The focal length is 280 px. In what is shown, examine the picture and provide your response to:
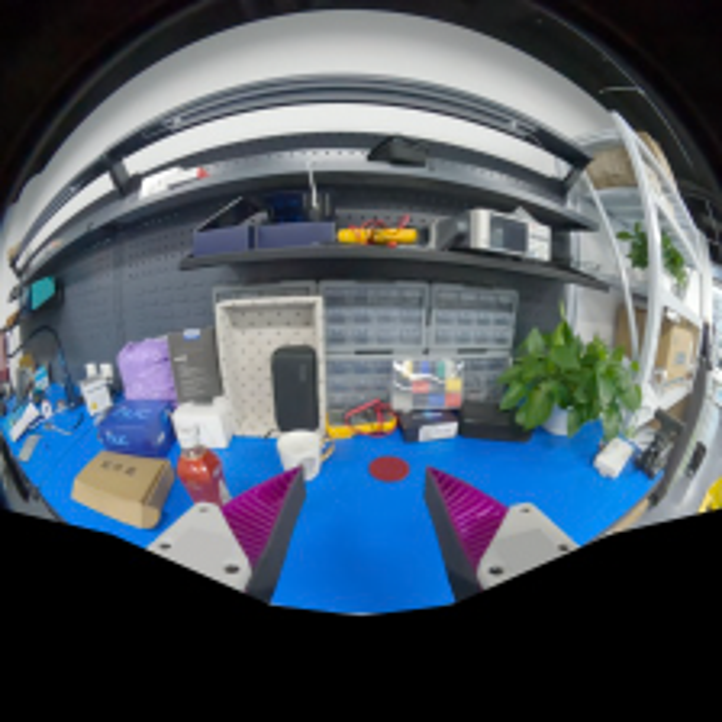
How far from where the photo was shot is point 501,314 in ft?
2.457

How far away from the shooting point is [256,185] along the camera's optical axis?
2.085 ft

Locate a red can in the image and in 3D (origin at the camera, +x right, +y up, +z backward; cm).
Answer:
(201, 472), at (-21.7, -15.2, -31.2)

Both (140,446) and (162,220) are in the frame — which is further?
(162,220)

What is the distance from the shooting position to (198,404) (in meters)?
0.654

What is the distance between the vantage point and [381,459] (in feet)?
2.035

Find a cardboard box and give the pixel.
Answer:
[124,488]

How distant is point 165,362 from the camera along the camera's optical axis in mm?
646

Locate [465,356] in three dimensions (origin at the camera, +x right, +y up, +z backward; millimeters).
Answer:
(298, 10, -781)

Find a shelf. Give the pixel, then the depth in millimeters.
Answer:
(356,265), 830 millimeters

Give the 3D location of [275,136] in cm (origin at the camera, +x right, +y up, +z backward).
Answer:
(-26.8, 68.4, -62.5)

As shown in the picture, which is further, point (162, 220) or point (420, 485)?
point (162, 220)

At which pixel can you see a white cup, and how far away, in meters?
(301, 452), 0.553 meters

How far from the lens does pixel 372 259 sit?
0.828m

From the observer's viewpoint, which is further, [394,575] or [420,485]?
[420,485]

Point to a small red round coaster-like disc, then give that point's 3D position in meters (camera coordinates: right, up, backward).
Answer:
(388,468), at (0.056, -0.241, -0.587)

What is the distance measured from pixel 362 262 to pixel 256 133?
1.873 ft

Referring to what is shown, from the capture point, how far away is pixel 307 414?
67.9 cm

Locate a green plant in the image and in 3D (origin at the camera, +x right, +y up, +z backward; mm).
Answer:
[575, 378], at (534, -49, -556)

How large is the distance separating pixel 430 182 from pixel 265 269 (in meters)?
0.549

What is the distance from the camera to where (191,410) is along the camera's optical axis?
61.8cm

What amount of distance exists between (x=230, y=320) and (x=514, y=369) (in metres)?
0.767

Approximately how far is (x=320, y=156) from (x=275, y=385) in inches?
26.82
